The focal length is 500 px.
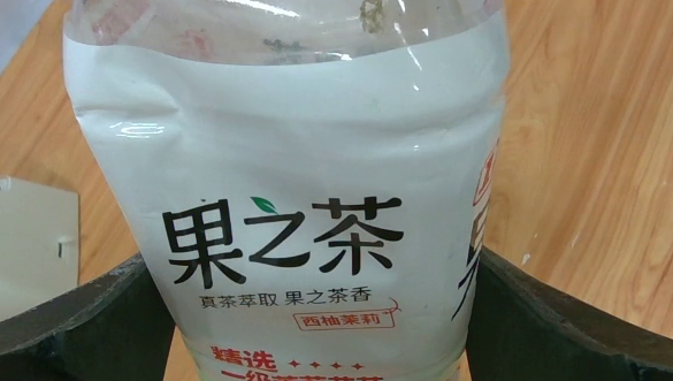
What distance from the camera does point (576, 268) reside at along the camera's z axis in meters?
0.294

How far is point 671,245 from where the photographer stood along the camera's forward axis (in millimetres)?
283

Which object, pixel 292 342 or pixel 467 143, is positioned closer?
pixel 467 143

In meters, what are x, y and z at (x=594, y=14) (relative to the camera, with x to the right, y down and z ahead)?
(0.179, -0.122, 0.346)

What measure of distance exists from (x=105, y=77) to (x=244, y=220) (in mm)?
33

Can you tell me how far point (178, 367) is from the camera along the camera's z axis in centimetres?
35.1

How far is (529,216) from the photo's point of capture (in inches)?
12.30

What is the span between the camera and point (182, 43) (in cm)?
7.9

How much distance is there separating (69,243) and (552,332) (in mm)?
412

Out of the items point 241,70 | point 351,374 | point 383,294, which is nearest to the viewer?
point 241,70

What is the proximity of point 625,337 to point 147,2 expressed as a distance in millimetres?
96

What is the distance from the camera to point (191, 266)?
3.87 inches

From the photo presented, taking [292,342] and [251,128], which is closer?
[251,128]

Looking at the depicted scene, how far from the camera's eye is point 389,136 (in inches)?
2.96

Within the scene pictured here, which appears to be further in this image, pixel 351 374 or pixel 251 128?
pixel 351 374

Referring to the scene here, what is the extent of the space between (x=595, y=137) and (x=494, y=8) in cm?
27.0

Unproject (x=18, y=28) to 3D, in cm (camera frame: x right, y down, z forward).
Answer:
(-36.3, -18.5, 55.6)

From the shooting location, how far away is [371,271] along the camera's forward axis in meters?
0.092

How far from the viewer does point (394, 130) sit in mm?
75

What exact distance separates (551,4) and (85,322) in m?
0.374

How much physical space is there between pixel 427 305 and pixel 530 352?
22 millimetres

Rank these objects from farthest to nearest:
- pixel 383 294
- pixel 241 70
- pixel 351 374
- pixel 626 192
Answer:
pixel 626 192 > pixel 351 374 > pixel 383 294 > pixel 241 70

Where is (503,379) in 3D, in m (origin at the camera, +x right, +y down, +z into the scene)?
(0.037, 0.042, 0.111)
